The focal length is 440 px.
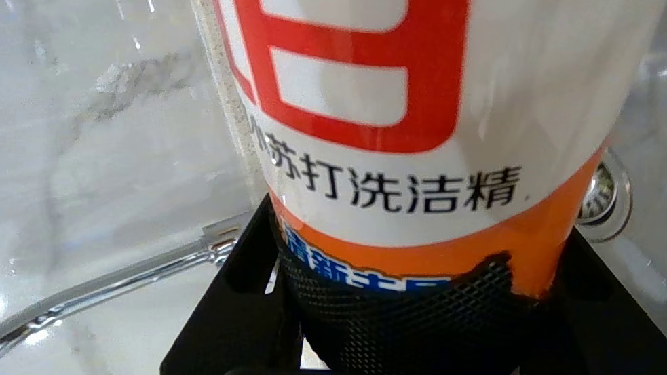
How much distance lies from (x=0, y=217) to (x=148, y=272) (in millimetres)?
142

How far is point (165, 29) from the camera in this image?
421 mm

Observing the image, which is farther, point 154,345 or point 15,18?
point 154,345

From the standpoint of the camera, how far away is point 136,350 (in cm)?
54.1

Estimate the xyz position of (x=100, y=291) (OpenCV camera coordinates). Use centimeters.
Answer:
(-20.5, 9.3, 40.6)

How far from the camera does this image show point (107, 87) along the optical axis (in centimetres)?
41.9

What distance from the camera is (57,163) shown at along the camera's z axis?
0.42 m

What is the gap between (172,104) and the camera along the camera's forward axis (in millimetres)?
441

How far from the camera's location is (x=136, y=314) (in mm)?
528

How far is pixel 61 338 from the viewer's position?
0.50m

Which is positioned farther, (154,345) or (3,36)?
(154,345)

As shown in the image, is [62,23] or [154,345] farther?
[154,345]

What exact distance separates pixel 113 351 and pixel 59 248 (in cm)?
15.6

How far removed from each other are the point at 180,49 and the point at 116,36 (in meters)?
0.05

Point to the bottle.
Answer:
[404, 106]

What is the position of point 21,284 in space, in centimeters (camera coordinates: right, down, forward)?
(-29.6, 9.3, 44.1)

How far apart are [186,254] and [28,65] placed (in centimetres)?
21.2

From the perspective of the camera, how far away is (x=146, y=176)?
1.491ft
